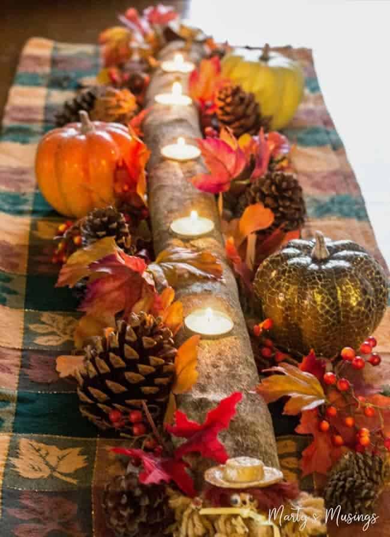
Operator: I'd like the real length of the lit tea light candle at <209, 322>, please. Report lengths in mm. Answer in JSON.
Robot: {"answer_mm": 38}
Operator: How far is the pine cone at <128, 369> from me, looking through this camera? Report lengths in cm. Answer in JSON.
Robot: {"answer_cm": 98.6}
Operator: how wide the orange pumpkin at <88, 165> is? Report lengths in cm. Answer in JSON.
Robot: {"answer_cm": 10.8}
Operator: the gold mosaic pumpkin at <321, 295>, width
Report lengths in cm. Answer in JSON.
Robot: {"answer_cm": 10.4}
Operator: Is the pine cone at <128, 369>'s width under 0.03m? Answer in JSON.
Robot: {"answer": false}
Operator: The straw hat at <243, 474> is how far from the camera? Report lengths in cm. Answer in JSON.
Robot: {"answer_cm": 88.2}
